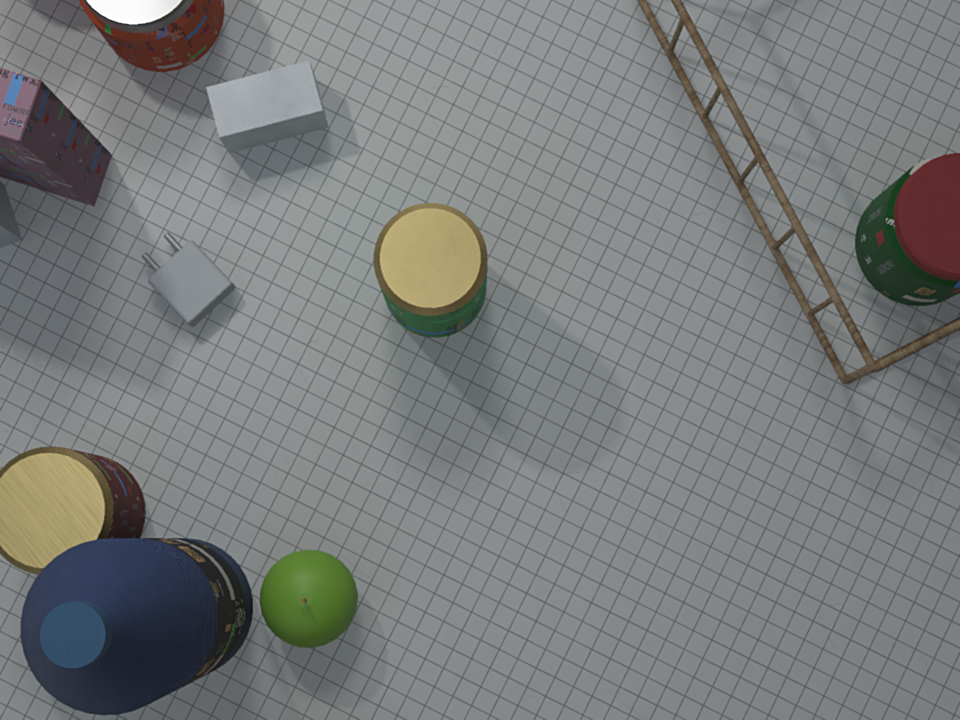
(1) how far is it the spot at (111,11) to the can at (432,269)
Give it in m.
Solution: 0.251 metres or so.
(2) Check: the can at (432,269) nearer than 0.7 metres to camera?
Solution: no
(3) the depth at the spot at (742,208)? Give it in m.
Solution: 1.149 metres, roughly.
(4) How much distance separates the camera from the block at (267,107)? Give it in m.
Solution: Somewhere near 1.107 metres.
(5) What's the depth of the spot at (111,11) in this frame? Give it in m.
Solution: 1.060 metres, roughly.
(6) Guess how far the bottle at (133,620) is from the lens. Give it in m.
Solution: It's roughly 0.849 metres from the lens.
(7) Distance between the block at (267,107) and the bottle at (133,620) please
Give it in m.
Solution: My estimate is 0.384 metres.
